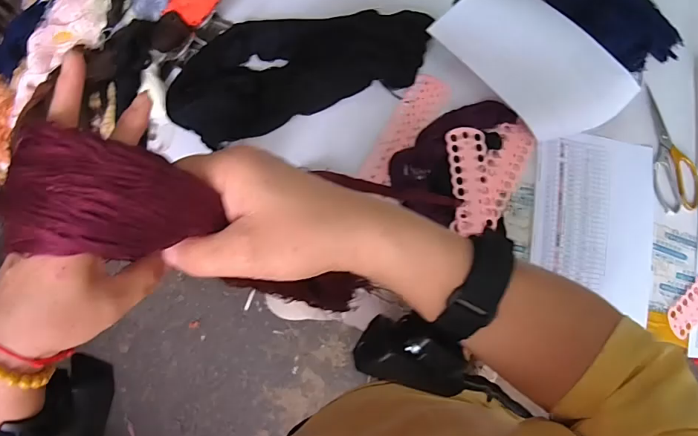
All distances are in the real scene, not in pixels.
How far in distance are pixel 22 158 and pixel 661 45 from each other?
36.60 inches

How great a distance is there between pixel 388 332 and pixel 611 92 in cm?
58.5

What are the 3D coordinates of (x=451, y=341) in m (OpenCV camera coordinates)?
(0.058, 0.070, 0.247)

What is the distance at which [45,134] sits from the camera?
0.179 metres

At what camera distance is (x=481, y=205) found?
24.54 inches

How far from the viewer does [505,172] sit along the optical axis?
24.91 inches

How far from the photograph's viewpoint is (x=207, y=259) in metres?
0.212

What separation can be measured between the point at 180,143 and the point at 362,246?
552 mm

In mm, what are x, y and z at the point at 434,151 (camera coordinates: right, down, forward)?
(119, -93, 631)

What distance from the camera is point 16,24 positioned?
0.653 m

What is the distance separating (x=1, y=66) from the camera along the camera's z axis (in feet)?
2.198

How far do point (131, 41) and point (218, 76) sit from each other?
15.4cm

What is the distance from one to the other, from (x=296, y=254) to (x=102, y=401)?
0.564 ft

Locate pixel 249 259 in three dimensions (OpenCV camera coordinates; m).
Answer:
(-0.046, 0.019, 0.210)

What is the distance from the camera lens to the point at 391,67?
0.670 meters

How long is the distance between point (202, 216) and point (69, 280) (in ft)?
0.243

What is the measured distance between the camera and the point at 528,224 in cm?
63.0

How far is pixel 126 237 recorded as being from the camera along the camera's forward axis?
190 millimetres
